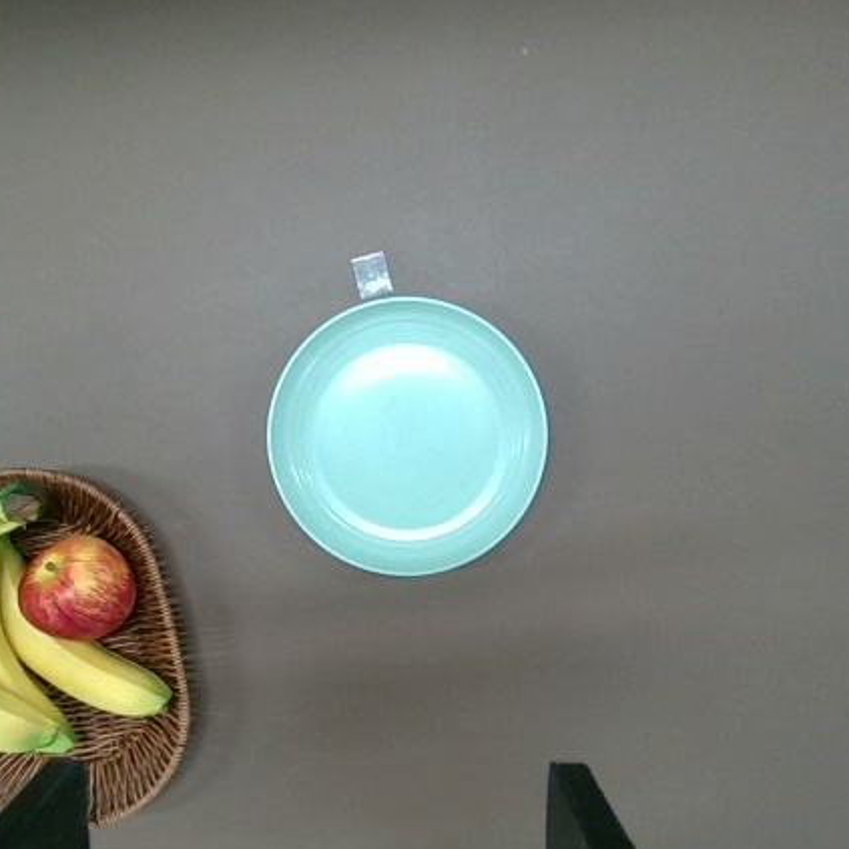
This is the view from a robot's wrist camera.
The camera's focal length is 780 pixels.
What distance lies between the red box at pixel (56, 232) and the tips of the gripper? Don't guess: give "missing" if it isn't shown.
missing

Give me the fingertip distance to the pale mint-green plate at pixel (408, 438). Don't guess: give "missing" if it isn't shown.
41.8 centimeters

